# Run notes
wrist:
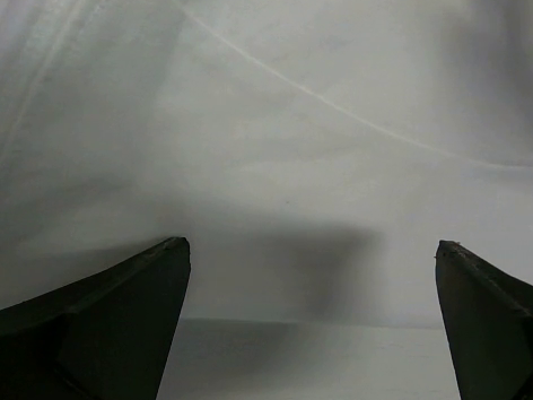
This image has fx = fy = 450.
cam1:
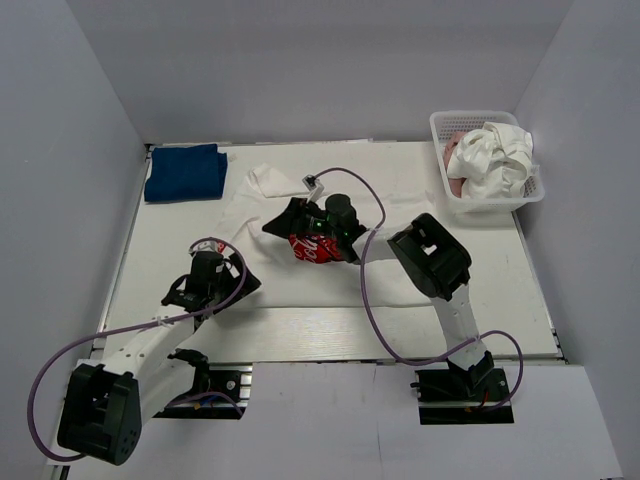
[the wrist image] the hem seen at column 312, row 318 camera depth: 7 inches
